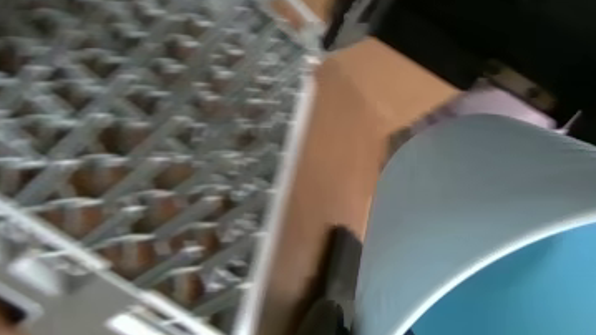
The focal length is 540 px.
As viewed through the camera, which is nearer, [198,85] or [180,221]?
[180,221]

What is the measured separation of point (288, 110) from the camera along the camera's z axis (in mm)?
687

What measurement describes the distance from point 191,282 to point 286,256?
0.508ft

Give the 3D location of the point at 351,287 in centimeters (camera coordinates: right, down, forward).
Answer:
(6.7, 14.6, 66.8)

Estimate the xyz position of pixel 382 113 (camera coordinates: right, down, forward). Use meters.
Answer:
(0.163, -0.104, 1.015)

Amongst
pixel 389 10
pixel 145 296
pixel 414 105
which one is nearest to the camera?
pixel 389 10

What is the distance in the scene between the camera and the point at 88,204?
0.46 meters

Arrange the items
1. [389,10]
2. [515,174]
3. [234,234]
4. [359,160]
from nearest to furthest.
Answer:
[515,174], [389,10], [234,234], [359,160]

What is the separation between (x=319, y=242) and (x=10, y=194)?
0.37 meters

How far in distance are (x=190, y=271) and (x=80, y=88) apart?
0.19 m

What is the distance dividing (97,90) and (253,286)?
23.2cm

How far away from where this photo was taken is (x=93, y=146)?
48.9 cm

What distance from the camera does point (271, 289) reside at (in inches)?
23.24

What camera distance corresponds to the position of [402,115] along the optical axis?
101.5 cm

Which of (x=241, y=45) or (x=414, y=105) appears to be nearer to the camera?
(x=241, y=45)

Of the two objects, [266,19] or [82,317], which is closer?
[82,317]

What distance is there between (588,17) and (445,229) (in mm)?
156

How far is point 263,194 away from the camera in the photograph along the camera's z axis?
588mm

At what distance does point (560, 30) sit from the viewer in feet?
0.65

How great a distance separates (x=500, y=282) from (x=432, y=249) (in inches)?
3.09

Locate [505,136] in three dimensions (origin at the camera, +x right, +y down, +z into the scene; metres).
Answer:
(0.046, -0.007, 0.116)

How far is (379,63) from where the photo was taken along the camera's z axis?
955 mm

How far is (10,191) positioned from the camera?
0.42 metres
